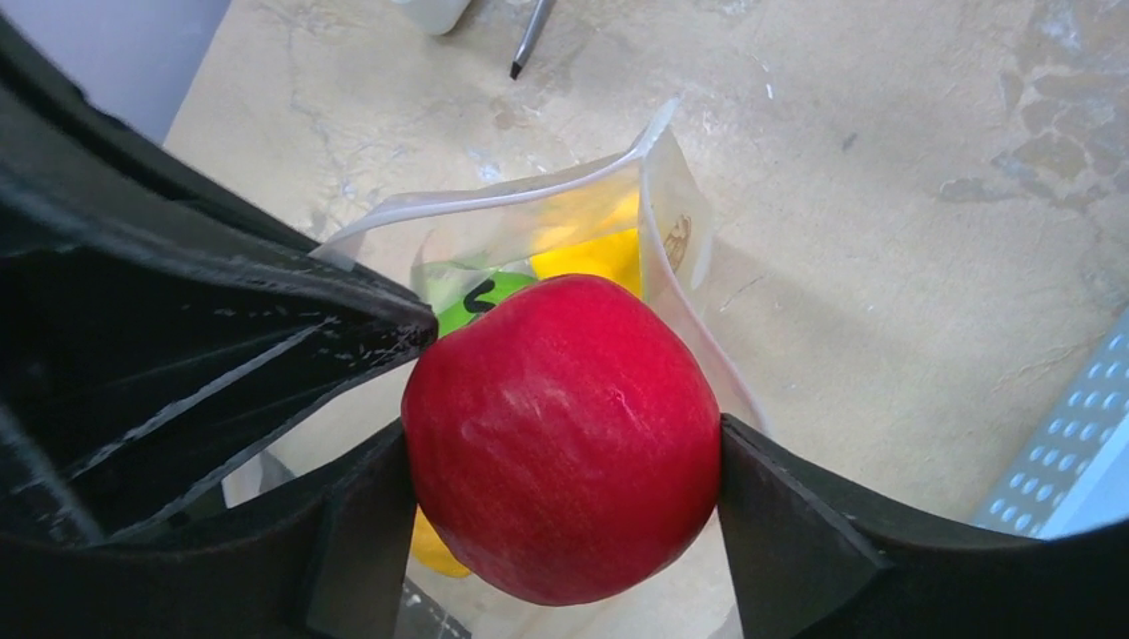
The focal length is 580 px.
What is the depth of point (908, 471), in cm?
29.6
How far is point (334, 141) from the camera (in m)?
0.423
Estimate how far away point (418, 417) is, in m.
0.120
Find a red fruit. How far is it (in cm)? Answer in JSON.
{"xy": [562, 418], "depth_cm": 10.9}
